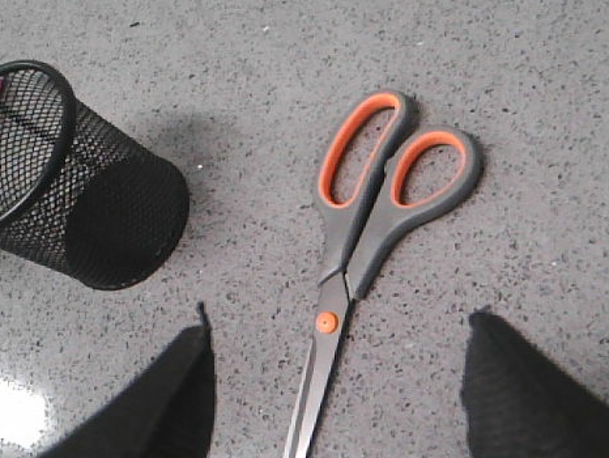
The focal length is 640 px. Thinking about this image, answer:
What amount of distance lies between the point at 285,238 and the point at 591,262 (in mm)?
144

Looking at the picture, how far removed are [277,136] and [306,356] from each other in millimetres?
123

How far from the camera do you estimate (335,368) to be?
0.29 metres

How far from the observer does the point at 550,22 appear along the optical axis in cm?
31.0

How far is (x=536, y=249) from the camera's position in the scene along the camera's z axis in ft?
0.90

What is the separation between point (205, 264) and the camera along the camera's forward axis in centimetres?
34.1

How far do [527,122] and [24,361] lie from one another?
0.29m

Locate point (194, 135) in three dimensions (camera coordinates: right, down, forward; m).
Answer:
(-0.065, -0.055, 0.378)

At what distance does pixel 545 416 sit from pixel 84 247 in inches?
10.66

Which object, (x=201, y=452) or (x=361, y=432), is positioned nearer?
(x=201, y=452)

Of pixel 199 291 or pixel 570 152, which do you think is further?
pixel 199 291

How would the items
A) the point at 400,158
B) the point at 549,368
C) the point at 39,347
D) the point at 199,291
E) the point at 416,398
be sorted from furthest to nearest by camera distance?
the point at 39,347, the point at 199,291, the point at 400,158, the point at 416,398, the point at 549,368

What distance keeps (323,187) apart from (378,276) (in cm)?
5.3

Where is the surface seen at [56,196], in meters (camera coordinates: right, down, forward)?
(-0.105, -0.014, 0.279)

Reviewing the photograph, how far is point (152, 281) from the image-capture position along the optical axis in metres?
0.35

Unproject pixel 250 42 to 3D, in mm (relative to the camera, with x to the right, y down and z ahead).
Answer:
(-33, -114, 388)

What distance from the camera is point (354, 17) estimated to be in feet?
1.19

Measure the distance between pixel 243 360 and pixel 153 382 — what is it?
222mm

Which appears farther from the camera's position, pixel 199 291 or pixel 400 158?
pixel 199 291

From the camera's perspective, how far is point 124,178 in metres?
0.32

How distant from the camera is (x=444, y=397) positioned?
268 mm

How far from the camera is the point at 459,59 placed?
0.32m

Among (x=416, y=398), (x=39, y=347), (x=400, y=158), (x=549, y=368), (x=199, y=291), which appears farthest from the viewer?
(x=39, y=347)
